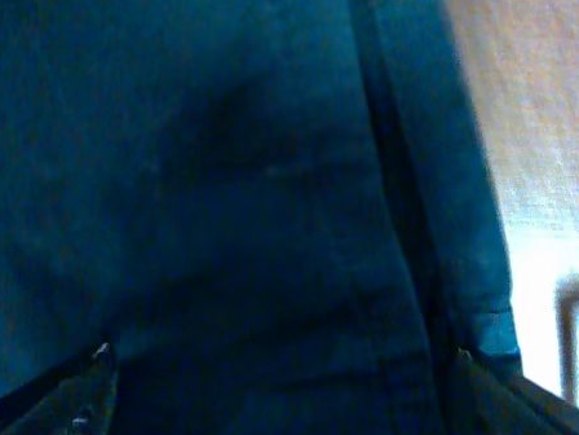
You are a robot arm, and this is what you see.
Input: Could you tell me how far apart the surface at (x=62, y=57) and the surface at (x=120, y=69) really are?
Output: Somewhere around 1.3cm.
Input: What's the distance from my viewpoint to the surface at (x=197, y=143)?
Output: I'd estimate 9.1cm.
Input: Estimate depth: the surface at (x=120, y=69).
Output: Its depth is about 8.8cm.
